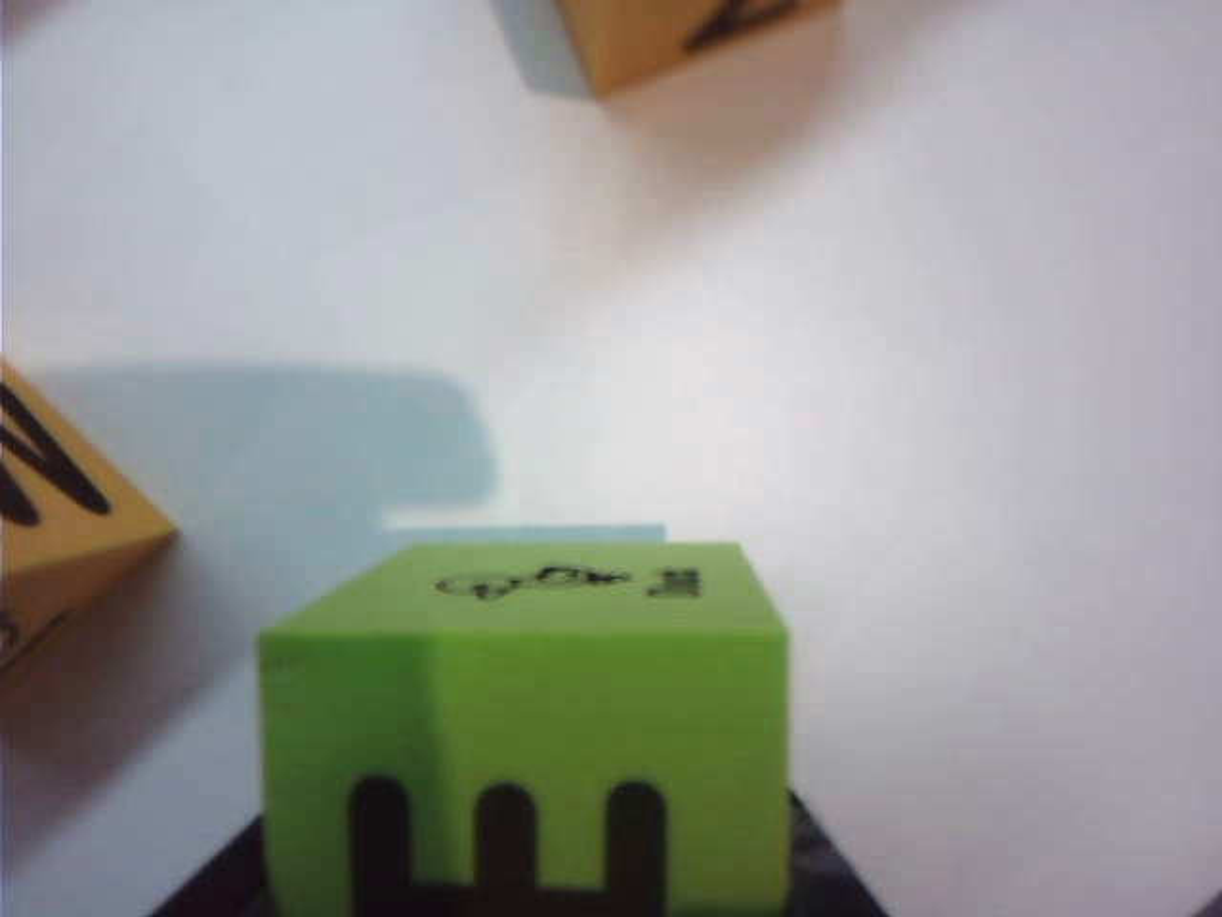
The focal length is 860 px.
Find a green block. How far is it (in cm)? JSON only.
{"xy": [566, 673], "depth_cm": 8.2}
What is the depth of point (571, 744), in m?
0.082
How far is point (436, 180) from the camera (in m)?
0.158
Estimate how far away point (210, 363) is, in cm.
15.6
